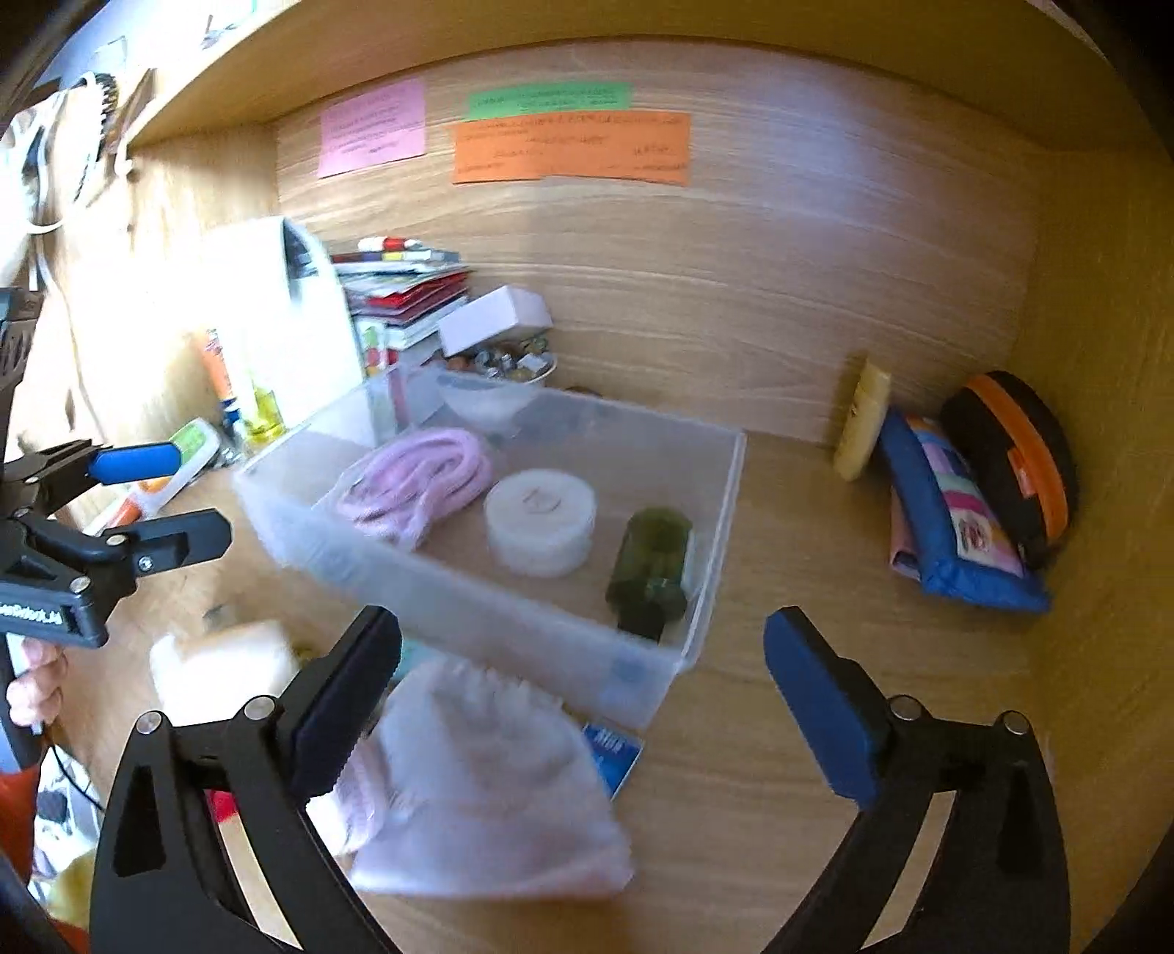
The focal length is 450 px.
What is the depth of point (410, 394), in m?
0.331
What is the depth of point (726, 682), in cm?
20.3
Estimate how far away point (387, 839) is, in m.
0.109
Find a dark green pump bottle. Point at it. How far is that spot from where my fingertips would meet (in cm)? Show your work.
Where the fingertips would meet: pixel (584, 612), depth ≈ 12.9 cm
Dark green pump bottle: pixel (646, 594), depth ≈ 21.0 cm
Ahead = object depth - fingertip depth = 21.0 - 12.9 = 8.1 cm
Right of the fingertips ≈ 3.0 cm
Down from the fingertips ≈ 1.5 cm
Total distance = sqrt(ahead^2 + right^2 + down^2) = sqrt(8.1^2 + 3.0^2 + 1.5^2) = 8.8 cm
